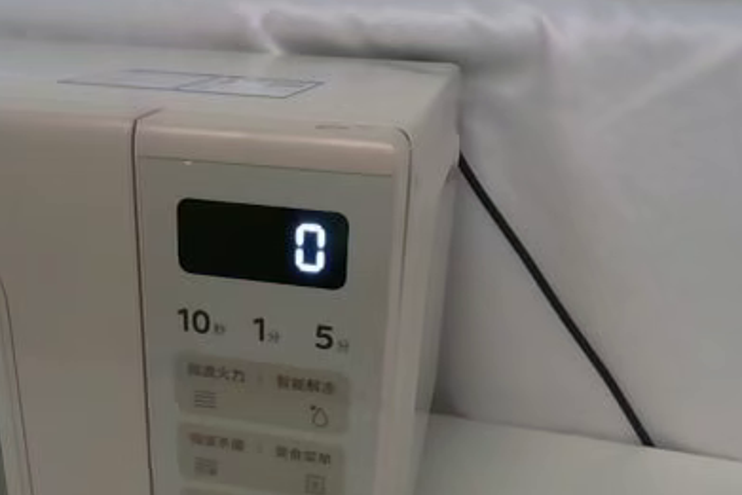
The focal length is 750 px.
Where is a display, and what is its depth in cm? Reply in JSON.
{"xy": [295, 247], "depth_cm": 21.9}
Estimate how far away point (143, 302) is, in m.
0.237
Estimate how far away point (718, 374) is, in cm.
49.7
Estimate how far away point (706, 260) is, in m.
0.470
